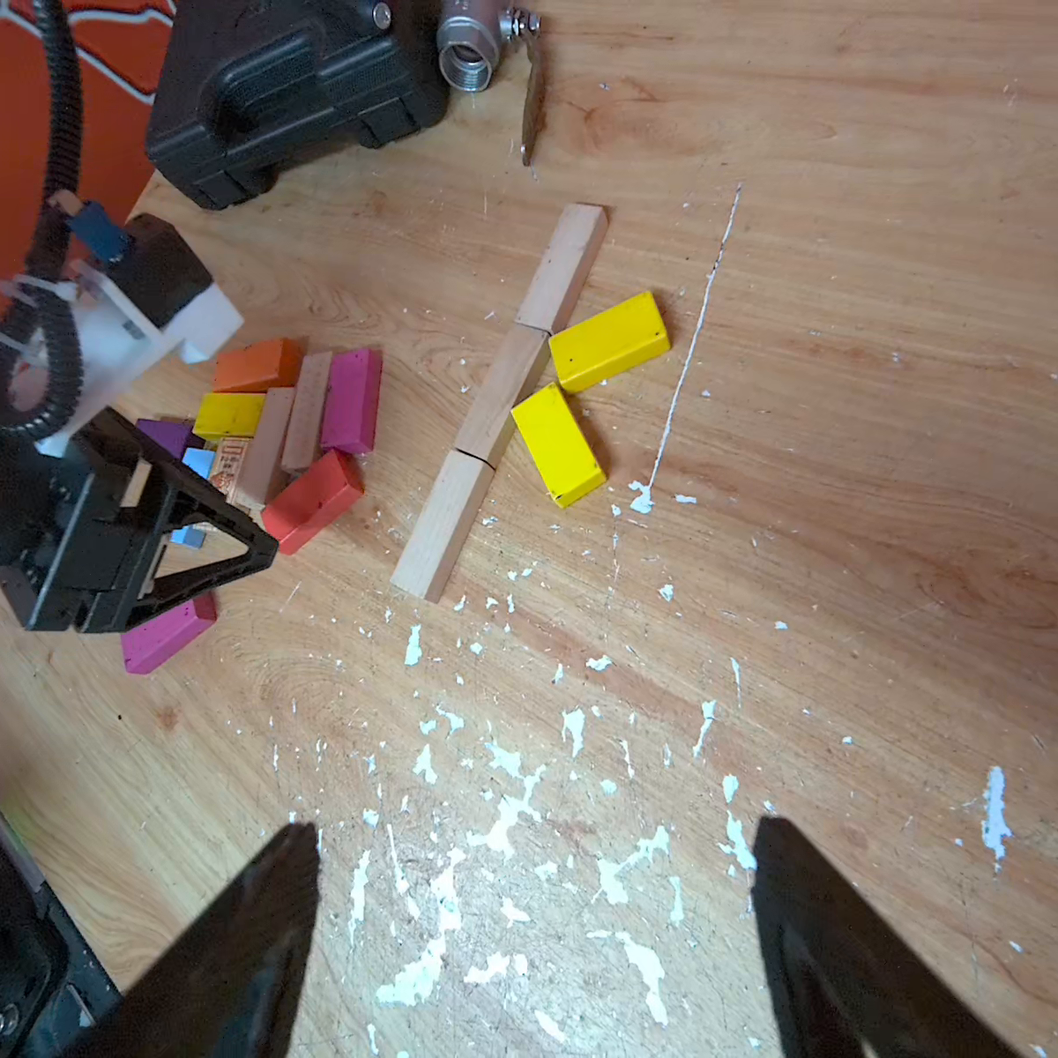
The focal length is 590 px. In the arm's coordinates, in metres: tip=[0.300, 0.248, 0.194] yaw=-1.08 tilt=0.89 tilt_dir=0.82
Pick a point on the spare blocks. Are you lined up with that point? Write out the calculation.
Spare blocks: pixel (301, 416)
Where the gripper would land if it went straight down: (696, 794)
Gap right in the image ≈ -0.225 m
Gap up in the image ≈ 0.202 m
Image right, in the arm's axes = (cos(yaw), sin(yaw)) = (cos(-1.08), sin(-1.08)) = (0.471, -0.882)
Image up, in the arm's axes = (-sin(yaw), cos(yaw)) = (0.882, 0.471)
Move = gap right · image right + gap up · image up = -0.225 · (0.471, -0.882) + 0.202 · (0.882, 0.471) = (0.072, 0.294) m
New position = tip + move = (0.300, 0.248) + (0.072, 0.294) = (0.372, 0.542) m
Distance to move = √(0.072² + 0.294²) = 0.303 m
Lined up (within 0.02 m)? 0.303 ≥ 0.02, so no
